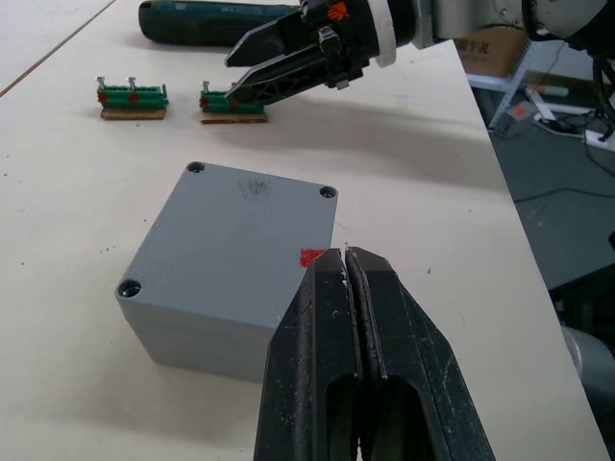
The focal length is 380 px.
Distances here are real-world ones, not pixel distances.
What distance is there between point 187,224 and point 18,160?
0.173 m

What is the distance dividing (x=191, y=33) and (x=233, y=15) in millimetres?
41

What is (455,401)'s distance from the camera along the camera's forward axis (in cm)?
5.7

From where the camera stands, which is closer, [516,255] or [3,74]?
[516,255]

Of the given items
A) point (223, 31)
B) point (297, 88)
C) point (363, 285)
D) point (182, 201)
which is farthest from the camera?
point (223, 31)

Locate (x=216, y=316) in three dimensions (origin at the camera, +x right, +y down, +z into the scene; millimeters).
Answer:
(-30, 29, 124)

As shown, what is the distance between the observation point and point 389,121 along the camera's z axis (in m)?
0.317

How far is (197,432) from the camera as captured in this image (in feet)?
0.499

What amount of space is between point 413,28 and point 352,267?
9.57 inches

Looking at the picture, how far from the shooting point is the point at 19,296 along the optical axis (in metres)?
0.182

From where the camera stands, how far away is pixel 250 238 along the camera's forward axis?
147 millimetres

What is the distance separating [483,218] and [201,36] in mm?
291

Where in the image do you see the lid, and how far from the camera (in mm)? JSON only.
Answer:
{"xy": [235, 235], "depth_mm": 147}

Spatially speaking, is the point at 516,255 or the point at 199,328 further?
the point at 516,255

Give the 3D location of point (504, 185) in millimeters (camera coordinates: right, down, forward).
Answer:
(147, -33, 284)

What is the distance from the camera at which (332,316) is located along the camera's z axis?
0.216 ft

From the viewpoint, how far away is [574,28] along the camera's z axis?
24.9cm

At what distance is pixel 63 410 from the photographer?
15.2 centimetres
